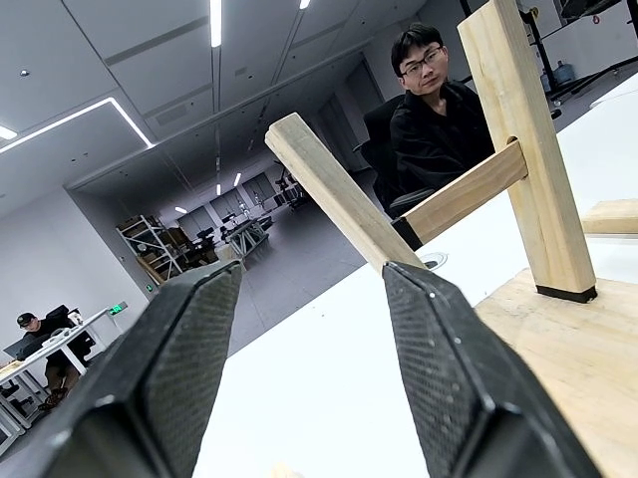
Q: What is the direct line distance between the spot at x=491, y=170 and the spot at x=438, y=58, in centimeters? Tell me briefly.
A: Taking depth into account, the spot at x=491, y=170 and the spot at x=438, y=58 are 121.4 cm apart.
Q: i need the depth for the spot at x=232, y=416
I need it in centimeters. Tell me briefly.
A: Relative to the camera, the spot at x=232, y=416 sits at a depth of 35.4 cm.
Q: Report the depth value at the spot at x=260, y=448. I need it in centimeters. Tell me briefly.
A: Looking through the camera, the spot at x=260, y=448 is about 28.6 cm away.
